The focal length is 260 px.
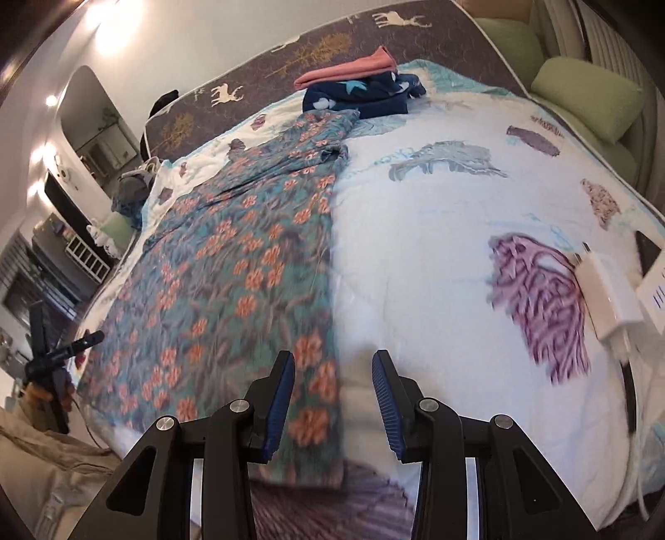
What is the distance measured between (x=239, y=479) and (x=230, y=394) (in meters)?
0.10

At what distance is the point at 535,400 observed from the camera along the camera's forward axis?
3.42 inches

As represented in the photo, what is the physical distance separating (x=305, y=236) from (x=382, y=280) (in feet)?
0.25

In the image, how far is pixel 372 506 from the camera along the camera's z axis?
0.269 feet

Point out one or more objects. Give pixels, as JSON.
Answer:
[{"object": "dark deer-patterned cover", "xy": [291, 54]}, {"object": "white charger", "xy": [607, 291]}]

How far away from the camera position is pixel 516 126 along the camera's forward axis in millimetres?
321

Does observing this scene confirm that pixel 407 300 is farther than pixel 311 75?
No

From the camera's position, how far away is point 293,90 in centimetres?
83.6

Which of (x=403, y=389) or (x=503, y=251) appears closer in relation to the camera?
(x=403, y=389)

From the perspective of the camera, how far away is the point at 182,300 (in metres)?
0.22

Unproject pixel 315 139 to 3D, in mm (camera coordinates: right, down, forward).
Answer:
(-28, -212, 314)

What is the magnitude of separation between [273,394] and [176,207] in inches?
21.49

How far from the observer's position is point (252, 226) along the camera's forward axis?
244 millimetres

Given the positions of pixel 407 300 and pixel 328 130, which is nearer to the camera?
pixel 407 300

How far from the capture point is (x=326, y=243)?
18.4cm

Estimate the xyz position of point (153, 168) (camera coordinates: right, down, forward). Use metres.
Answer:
(-1.041, -0.703, 1.070)

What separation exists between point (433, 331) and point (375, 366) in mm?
37

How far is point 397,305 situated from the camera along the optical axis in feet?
0.46
